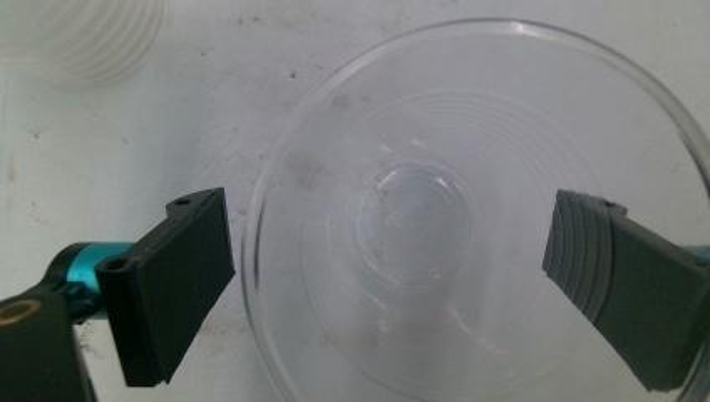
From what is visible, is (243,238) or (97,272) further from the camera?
(243,238)

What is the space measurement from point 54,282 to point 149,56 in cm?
11.0

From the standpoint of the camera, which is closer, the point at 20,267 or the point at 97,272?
the point at 97,272

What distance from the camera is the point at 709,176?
0.472ft

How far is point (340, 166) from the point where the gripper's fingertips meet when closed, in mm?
42

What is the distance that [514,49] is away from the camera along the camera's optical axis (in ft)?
0.476

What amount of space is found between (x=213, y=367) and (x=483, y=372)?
10.9 centimetres

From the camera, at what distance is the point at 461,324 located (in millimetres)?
145

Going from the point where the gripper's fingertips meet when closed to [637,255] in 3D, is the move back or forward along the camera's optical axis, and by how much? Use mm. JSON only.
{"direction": "back", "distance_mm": 39}

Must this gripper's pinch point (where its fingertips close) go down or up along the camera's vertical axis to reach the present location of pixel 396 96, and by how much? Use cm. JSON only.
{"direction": "up", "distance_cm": 5.0}

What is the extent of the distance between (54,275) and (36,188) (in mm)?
108

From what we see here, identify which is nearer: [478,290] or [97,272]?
[97,272]

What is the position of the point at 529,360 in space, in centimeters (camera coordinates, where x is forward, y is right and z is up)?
(14.5, 7.0, -6.4)

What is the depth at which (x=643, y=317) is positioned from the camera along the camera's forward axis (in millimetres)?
72

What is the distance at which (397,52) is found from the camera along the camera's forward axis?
0.146m

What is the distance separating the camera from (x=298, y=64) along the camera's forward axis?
0.147 m

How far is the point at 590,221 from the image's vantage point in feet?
0.292

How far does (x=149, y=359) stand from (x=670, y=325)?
0.097m

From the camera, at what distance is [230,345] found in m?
0.148

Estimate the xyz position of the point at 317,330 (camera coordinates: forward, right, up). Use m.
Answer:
(0.147, -0.015, -0.053)

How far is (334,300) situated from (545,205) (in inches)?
3.66

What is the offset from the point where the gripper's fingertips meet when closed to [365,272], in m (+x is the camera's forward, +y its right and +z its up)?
(0.033, -0.005, -0.021)

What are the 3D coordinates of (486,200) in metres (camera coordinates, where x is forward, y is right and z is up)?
(0.146, 0.053, 0.000)

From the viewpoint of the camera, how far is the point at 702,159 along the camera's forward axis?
144 mm

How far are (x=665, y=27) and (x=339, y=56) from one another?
0.131 metres
